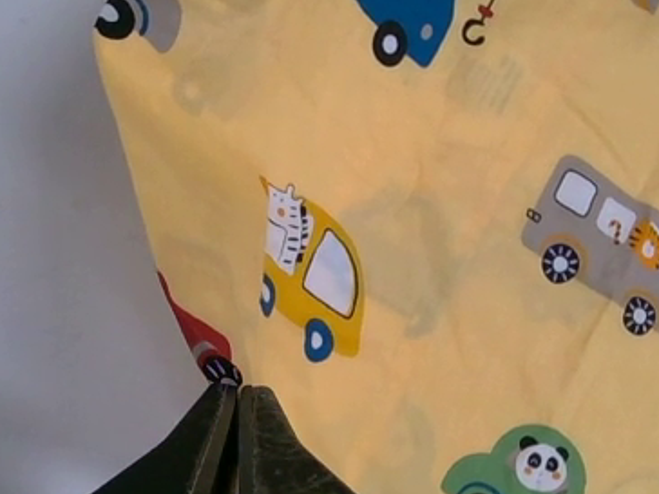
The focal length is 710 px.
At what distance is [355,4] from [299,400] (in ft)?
0.538

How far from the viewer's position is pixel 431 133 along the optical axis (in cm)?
32.4

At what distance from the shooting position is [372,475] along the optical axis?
308 mm

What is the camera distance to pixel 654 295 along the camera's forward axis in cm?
36.0

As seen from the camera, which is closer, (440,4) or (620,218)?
(440,4)

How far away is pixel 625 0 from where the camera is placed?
36.0 cm

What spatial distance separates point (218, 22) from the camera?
0.848 feet

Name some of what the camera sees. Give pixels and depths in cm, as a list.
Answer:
- yellow car-print cloth (475, 239): 33.0 cm

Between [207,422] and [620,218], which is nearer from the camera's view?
[207,422]

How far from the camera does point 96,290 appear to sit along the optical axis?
0.953 feet

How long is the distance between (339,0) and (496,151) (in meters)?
0.099

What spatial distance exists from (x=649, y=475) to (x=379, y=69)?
0.778 ft

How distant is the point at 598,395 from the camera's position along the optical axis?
1.142 ft

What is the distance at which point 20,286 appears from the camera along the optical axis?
0.283 m

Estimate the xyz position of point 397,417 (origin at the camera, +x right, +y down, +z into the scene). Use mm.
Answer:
(30, 76, 313)

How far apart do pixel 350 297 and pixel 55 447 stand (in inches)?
5.54

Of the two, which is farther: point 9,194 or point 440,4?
point 440,4

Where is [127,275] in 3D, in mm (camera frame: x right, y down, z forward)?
(-86, 12, 294)
